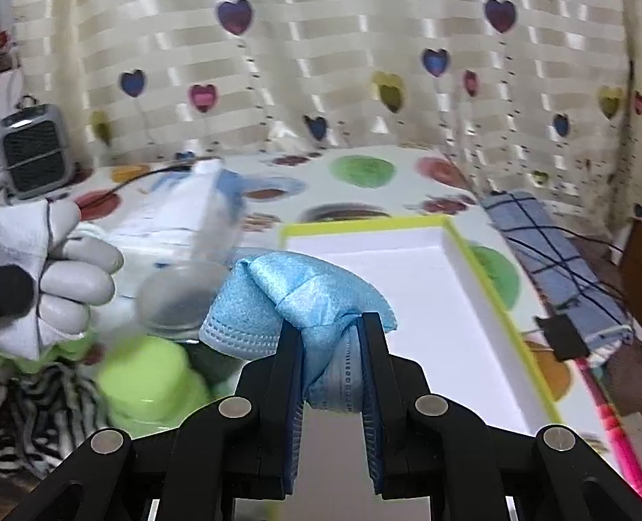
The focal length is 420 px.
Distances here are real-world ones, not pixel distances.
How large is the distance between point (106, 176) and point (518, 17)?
733mm

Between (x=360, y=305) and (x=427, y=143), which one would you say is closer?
(x=360, y=305)

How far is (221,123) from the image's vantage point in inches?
25.74

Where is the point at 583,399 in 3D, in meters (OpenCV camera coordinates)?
(0.174, 0.098, 0.230)

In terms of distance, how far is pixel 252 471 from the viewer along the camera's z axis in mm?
70

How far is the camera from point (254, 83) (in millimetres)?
654

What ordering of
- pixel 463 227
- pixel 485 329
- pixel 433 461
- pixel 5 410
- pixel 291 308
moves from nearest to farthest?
1. pixel 433 461
2. pixel 291 308
3. pixel 5 410
4. pixel 485 329
5. pixel 463 227

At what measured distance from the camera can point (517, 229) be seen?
674 mm

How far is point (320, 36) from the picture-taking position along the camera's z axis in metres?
0.589

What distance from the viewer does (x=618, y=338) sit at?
0.521 m

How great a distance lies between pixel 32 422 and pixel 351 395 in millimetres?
211

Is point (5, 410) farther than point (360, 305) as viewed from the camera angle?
Yes

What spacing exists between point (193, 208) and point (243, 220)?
0.132 meters

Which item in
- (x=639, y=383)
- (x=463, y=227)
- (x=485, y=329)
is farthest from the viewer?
(x=639, y=383)

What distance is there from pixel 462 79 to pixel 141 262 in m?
0.588

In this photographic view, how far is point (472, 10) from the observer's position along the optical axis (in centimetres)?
57.6

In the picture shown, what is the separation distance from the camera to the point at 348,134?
26.88 inches

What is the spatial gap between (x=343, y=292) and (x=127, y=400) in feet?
0.462

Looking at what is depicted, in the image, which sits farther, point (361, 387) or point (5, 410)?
point (5, 410)

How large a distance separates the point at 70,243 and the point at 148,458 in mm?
109

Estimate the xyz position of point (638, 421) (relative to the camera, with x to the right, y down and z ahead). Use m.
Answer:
(0.806, 0.440, 0.787)

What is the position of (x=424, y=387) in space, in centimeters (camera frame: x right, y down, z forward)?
(2.3, 2.9, 9.1)

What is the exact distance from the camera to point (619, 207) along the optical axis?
78.5cm
